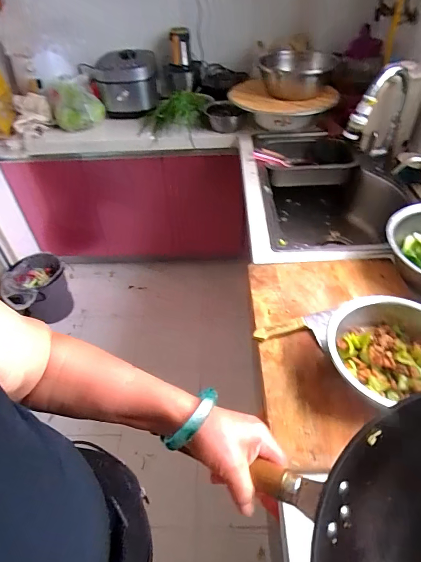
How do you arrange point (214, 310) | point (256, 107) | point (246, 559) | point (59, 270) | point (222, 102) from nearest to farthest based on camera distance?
point (246, 559)
point (256, 107)
point (222, 102)
point (59, 270)
point (214, 310)

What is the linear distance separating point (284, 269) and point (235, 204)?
1.004m

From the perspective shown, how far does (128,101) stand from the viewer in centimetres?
144.8

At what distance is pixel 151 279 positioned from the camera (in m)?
2.039

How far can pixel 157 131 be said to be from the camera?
144.8 centimetres

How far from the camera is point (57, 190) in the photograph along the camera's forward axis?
186.5 centimetres

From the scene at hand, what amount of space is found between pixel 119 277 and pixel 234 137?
1.017m

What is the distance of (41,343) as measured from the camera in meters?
0.367

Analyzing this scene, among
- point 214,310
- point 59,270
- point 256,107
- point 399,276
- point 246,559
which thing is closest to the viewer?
point 399,276

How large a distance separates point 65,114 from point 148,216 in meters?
0.653

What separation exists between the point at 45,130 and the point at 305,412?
1476mm

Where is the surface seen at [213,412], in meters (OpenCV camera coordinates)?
(0.003, 0.132, 0.356)

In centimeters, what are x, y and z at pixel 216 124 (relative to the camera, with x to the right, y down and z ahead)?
(2.3, -63.7, 144.9)

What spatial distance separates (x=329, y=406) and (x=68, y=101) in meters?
1.472

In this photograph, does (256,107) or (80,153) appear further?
(80,153)

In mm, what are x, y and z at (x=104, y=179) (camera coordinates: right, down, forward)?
(-539, -517, 1817)

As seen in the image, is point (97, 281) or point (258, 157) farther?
point (97, 281)

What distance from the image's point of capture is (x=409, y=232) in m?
0.914

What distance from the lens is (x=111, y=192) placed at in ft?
6.128

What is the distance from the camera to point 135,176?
5.823ft

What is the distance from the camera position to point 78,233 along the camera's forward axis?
2007 millimetres

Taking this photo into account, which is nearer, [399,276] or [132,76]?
[399,276]

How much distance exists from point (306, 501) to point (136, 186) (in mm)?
1710
